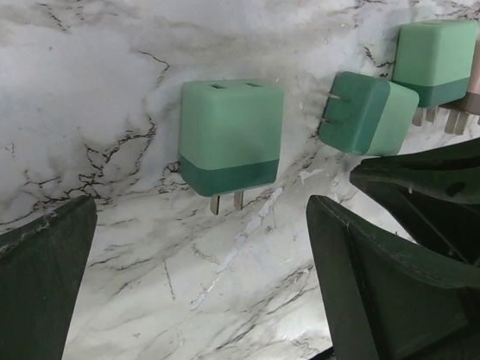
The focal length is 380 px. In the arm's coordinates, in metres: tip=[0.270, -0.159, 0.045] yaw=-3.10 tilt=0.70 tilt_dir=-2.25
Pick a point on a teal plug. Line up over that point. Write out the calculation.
Teal plug: at (231, 109)
Spot straight below the gripper: (183, 186)
Error right in the picture: about 0.017 m
Error up in the picture: about 0.035 m
Picture right, in the arm's axes = (cos(yaw), sin(yaw)) = (cos(-3.10), sin(-3.10)) = (-0.999, -0.042)
Picture up, in the arm's axes = (-sin(yaw), cos(yaw)) = (0.042, -0.999)
Move = error right * picture right + error up * picture up = 0.017 * (-0.999, -0.042) + 0.035 * (0.042, -0.999) = (-0.016, -0.036) m
New position = tip + move = (0.270, -0.159) + (-0.016, -0.036) = (0.254, -0.195) m
Distance to move = sqrt((-0.016)^2 + (-0.036)^2) = 0.039 m
Lined up before the move (within 0.02 m)? 0.039 >= 0.02, so no
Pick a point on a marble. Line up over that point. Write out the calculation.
Marble: at (30, 47)
Spot straight below the gripper: (183, 186)
Error right in the picture: about -0.050 m
Error up in the picture: about 0.061 m
Picture right, in the arm's axes = (cos(yaw), sin(yaw)) = (cos(-3.10), sin(-3.10)) = (-0.999, -0.042)
Picture up, in the arm's axes = (-sin(yaw), cos(yaw)) = (0.042, -0.999)
Move = error right * picture right + error up * picture up = -0.050 * (-0.999, -0.042) + 0.061 * (0.042, -0.999) = (0.053, -0.059) m
New position = tip + move = (0.270, -0.159) + (0.053, -0.059) = (0.323, -0.218) m
Distance to move = sqrt(0.053^2 + (-0.059)^2) = 0.079 m
Lined up before the move (within 0.02 m)? 0.079 >= 0.02, so no
